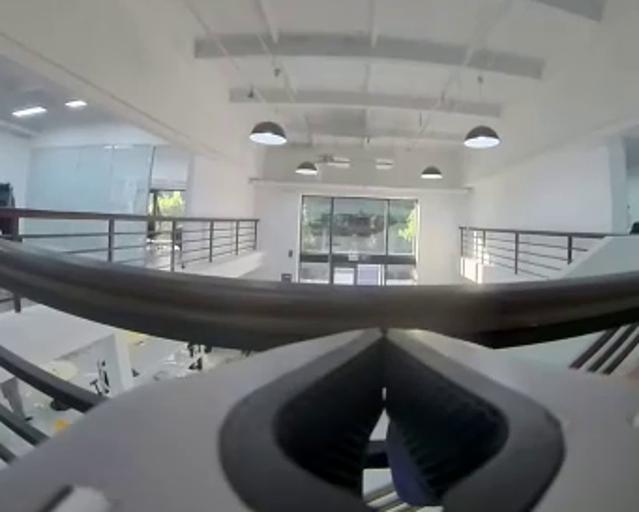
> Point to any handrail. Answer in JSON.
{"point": [257, 302]}
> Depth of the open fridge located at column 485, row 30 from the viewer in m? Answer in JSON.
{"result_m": null}
